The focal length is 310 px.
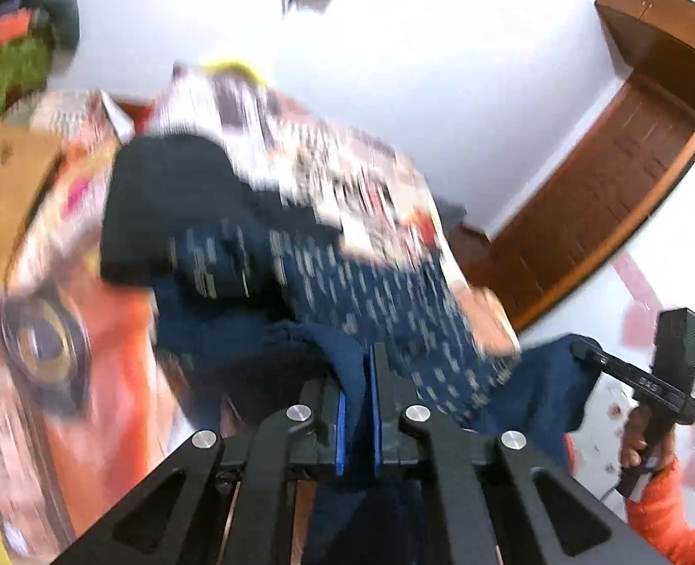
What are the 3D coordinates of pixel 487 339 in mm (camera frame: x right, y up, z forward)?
(241, -99, 487)

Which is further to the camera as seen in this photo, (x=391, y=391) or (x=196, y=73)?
(x=196, y=73)

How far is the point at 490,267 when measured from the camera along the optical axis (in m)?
2.203

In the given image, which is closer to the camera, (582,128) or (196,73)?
(196,73)

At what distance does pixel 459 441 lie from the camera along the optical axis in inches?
2.60

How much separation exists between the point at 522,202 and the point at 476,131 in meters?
0.809

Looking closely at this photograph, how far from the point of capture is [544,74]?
126.8cm

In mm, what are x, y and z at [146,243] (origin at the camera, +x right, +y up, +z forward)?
(-203, 38, 260)

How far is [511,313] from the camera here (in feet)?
6.484

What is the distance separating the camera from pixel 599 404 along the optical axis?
27.72 inches

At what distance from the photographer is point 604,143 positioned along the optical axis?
55.90 inches

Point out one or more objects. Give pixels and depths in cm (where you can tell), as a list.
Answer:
- dark blue garment [359, 293]
- colourful blanket [58, 353]
- pale patterned cloth [339, 173]: 65.3 cm
- black garment [158, 202]: 26.9 cm

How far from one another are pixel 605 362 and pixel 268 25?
149.5 cm

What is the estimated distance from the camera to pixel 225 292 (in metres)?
0.262

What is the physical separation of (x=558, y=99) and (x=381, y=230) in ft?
6.291

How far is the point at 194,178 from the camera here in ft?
1.044

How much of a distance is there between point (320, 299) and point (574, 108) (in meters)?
2.384
